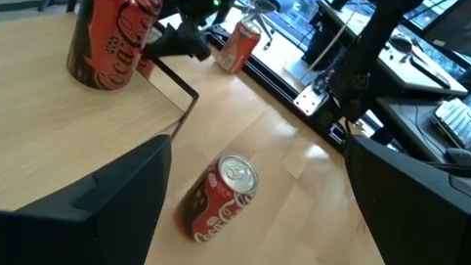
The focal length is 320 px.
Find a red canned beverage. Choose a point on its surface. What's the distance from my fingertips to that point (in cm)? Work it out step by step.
Where the fingertips would meet: at (256, 147), depth ≈ 11.0 cm
Red canned beverage: at (242, 40), depth ≈ 71.6 cm
Forward = object depth − fingertip depth = 71.6 − 11.0 = 60.6 cm
Right of the fingertips ≈ 2.4 cm
Down from the fingertips ≈ -13.6 cm
Straight-line distance = √(forward² + right² + down²) = √(60.6² + 2.4² + (-13.6)²) = 62.2 cm
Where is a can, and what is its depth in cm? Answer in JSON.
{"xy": [121, 1], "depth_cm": 25.9}
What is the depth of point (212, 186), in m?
0.36
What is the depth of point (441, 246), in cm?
6.4
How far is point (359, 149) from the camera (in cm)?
9.5
